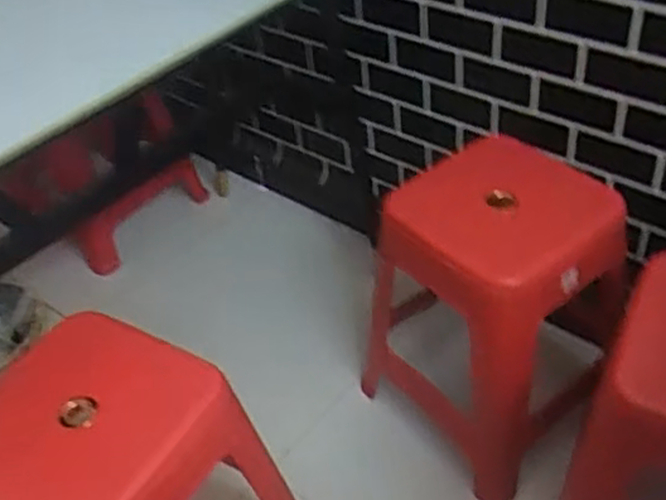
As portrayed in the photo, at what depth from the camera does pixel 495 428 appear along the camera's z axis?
4.047 ft

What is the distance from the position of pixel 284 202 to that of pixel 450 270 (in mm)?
921

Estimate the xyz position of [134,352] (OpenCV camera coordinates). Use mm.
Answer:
(-268, 139, 1027)

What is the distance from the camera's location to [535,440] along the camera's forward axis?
121.4 cm

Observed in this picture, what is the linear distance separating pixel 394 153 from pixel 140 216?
0.797 metres

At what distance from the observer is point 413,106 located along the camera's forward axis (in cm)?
151.7

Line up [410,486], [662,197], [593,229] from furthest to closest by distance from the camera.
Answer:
[410,486], [662,197], [593,229]

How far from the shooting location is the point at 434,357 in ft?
5.116

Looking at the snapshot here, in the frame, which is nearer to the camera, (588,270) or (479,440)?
(588,270)

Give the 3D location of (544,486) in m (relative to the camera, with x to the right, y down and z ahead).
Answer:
(0.333, 0.373, 1.190)

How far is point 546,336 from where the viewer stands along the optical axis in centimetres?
145.6

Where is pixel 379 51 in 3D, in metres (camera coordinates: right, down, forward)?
(0.091, -0.393, 1.504)

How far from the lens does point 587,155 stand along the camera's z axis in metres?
1.283

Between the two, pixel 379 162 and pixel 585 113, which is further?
pixel 379 162

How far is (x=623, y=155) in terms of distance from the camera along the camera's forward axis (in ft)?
4.072

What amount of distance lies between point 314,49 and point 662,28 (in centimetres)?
75.2

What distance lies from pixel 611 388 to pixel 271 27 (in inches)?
41.57

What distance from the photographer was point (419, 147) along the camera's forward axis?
5.160 ft

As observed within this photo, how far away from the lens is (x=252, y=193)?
2.032m

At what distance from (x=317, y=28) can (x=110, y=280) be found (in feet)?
3.161

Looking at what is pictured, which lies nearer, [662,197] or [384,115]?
[662,197]

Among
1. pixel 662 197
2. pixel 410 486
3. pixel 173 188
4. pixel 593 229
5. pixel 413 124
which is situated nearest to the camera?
pixel 593 229

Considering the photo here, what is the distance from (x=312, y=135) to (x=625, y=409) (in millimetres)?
1054
